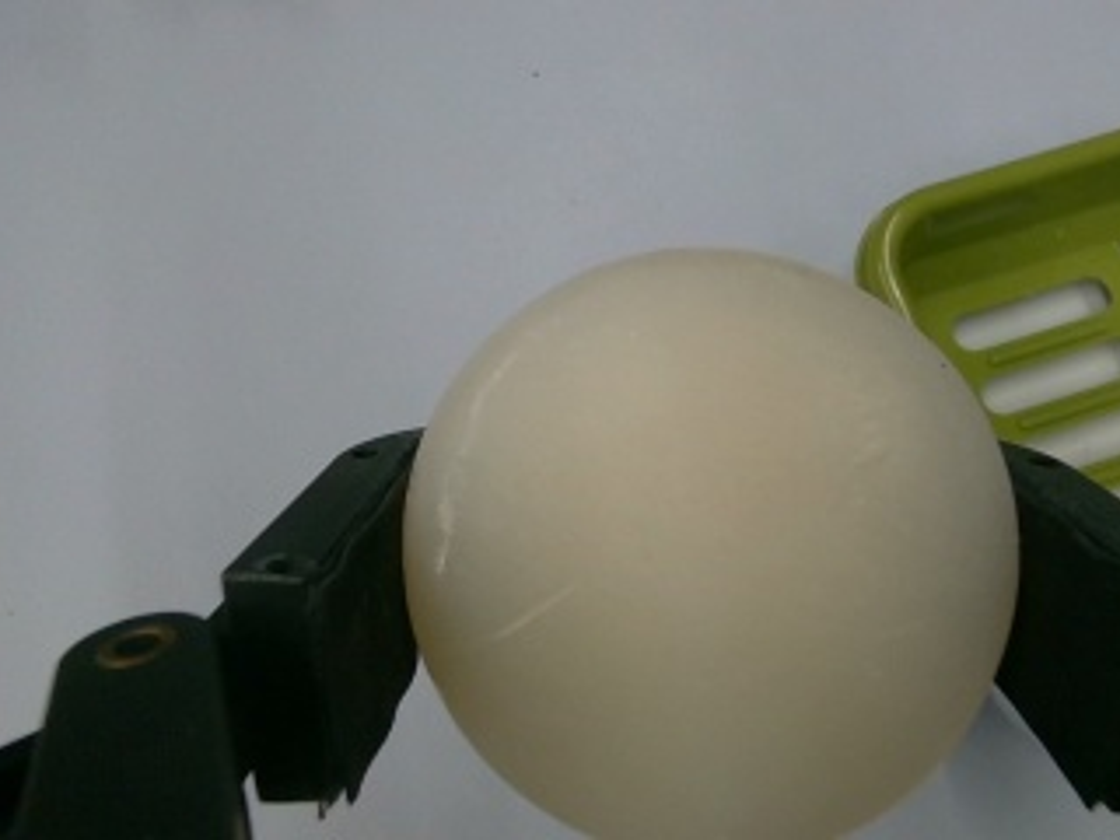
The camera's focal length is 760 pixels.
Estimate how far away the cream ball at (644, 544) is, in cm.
7.9
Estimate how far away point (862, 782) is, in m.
0.075
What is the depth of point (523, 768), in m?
0.076
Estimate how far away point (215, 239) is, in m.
0.221
